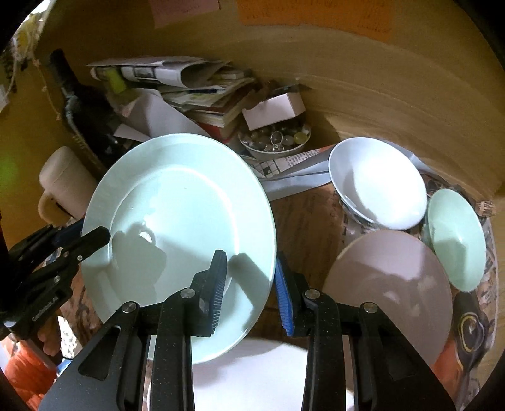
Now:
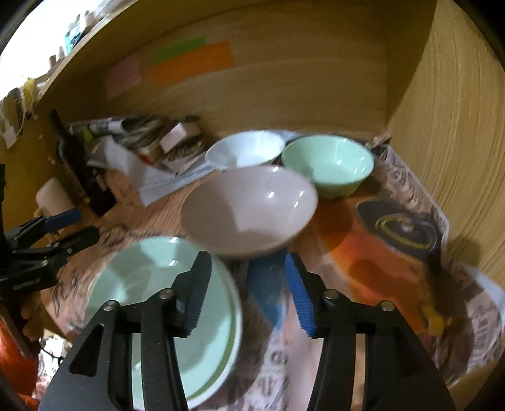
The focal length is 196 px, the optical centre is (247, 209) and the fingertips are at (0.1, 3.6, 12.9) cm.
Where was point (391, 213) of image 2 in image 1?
[470, 310]
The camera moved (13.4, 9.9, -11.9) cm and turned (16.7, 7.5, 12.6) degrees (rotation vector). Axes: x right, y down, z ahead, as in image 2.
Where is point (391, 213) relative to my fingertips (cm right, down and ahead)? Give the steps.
In image 1: (470, 310)
Lens distortion: too large to triangulate
Estimated depth ≈ 22.6 cm
Right of the camera ≈ 20.7 cm
Down from the camera ≈ 0.5 cm
Offset = (right, down, depth) − fingertips = (20.7, 0.5, 22.6) − (0.1, 3.6, 12.9) = (20.6, -3.1, 9.7) cm
Would the fingertips close on that exact spot? no
